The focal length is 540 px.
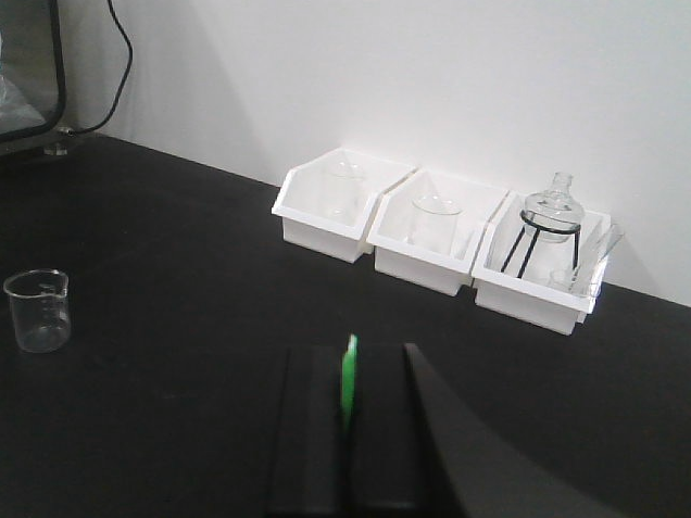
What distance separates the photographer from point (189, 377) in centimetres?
56.3

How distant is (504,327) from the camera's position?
28.36 inches

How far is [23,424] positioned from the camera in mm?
486

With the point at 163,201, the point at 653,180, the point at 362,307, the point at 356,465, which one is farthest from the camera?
the point at 163,201

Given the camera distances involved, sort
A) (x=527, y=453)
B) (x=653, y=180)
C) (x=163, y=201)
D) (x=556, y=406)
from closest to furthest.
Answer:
(x=527, y=453) → (x=556, y=406) → (x=653, y=180) → (x=163, y=201)

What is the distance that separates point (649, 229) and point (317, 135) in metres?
0.576

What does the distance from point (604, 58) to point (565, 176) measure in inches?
7.88

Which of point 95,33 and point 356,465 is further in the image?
point 95,33

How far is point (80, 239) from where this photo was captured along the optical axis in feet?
2.598

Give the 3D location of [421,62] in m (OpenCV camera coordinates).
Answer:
(0.123, -0.322, 0.875)

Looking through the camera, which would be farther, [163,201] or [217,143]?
[217,143]

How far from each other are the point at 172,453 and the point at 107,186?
2.128 feet

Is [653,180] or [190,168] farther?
[190,168]

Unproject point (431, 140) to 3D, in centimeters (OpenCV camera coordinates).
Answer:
(14.7, -20.3, 91.7)

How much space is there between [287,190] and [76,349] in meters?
0.379

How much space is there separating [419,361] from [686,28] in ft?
2.671

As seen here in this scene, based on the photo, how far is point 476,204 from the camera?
906 millimetres

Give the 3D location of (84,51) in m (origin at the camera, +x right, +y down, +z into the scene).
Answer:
(-0.566, -0.451, 1.161)

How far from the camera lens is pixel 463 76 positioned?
856mm

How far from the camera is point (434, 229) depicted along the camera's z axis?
0.786m

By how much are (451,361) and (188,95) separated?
2.575 feet

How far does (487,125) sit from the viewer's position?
34.21 inches

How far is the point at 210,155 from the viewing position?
1.132 m
